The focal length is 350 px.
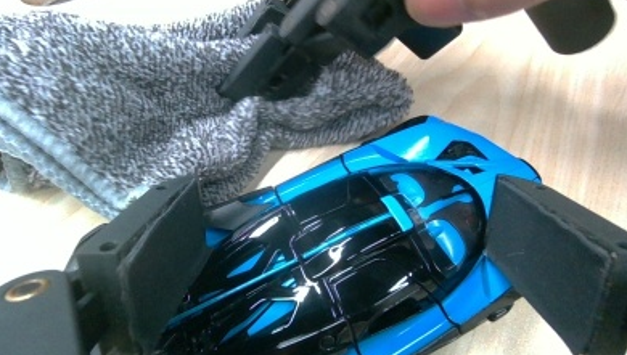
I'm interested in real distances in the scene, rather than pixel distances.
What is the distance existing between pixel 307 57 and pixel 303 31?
0.010 metres

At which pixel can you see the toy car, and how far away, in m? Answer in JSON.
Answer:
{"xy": [349, 261], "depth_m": 0.095}

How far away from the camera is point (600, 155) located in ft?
0.490

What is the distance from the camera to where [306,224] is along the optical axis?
0.101m

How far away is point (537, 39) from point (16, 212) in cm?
26.6

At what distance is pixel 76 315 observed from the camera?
0.170 ft

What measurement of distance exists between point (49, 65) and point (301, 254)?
105 mm

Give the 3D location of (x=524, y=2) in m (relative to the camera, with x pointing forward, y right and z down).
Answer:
(0.085, 0.052, -0.043)

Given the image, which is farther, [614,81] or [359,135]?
[614,81]

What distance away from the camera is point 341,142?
152 millimetres

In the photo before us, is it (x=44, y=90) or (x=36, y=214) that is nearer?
(x=44, y=90)

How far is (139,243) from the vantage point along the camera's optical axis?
0.063m

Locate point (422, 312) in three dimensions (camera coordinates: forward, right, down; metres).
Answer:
(0.092, 0.029, 0.036)

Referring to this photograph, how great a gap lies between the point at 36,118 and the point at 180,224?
77mm

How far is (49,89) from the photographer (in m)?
0.114

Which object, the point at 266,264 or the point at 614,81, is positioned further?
the point at 614,81

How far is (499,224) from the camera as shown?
3.27 inches

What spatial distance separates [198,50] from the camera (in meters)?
0.129
